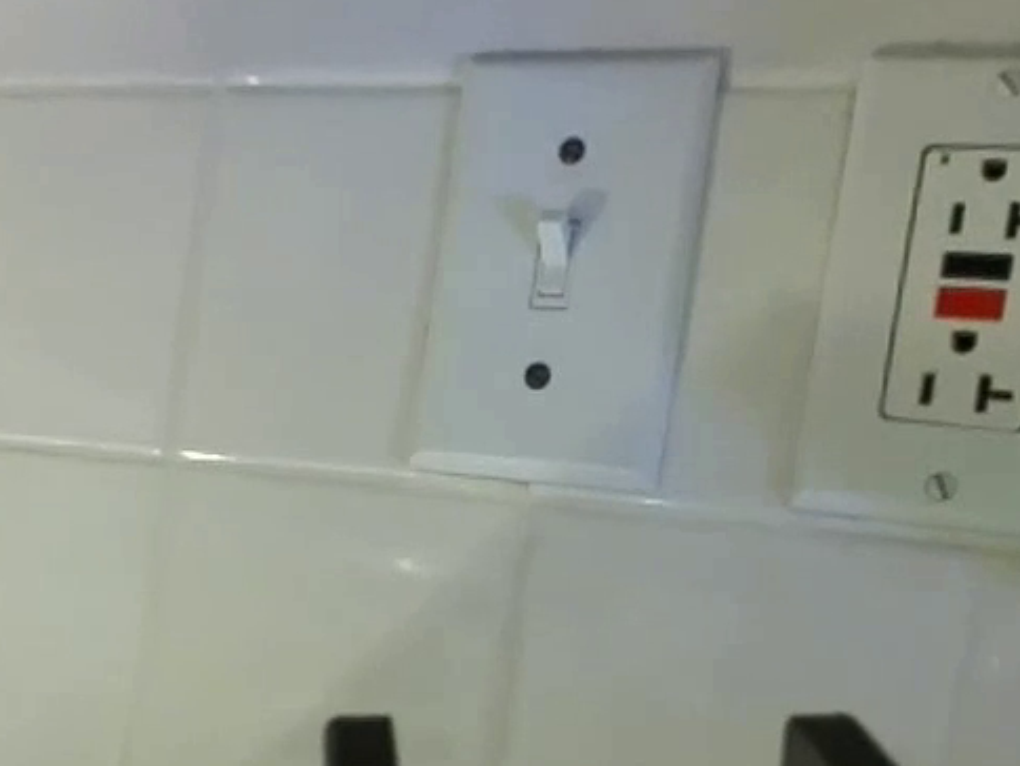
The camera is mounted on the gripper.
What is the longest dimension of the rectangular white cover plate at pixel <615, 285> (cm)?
About 11.5 cm, I think.
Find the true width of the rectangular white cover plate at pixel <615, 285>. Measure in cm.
Around 6.7 cm across.
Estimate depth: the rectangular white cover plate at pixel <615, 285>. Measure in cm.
Around 40.2 cm.
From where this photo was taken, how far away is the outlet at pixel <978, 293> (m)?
It's 0.366 m away.
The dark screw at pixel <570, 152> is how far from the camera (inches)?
Around 16.1 in.
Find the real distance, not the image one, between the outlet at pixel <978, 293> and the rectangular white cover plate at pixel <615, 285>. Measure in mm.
I'd say 88 mm.
